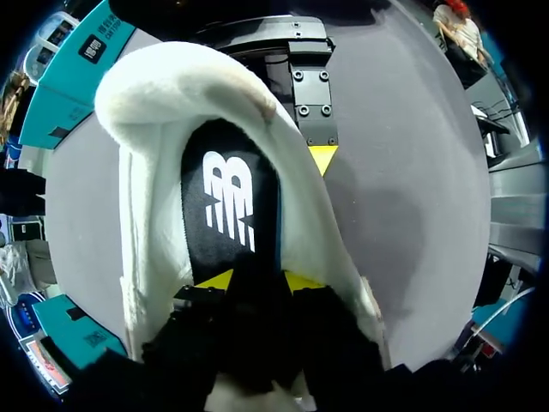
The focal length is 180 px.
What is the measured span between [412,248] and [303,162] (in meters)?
0.137

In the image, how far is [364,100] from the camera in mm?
127

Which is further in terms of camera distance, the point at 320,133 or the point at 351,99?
the point at 351,99

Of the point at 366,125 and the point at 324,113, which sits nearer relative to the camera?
the point at 324,113

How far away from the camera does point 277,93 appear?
136 mm

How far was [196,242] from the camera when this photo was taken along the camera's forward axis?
0.117 m

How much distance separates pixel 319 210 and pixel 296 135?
0.120 feet

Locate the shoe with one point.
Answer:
[141, 215]

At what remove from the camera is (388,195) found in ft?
0.414

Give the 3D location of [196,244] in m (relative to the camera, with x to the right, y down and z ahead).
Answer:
(-0.049, 0.027, 0.117)

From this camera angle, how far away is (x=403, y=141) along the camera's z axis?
4.85 inches

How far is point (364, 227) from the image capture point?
0.423 ft

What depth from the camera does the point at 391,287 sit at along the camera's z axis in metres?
0.125

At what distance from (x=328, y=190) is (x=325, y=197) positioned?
0.053 m

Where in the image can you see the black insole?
(230,206)

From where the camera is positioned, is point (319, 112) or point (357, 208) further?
point (357, 208)

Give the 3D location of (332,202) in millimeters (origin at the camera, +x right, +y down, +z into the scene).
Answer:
(49, -2, 132)

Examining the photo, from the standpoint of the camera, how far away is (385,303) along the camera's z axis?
0.125 metres

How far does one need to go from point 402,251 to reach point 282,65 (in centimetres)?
20.4
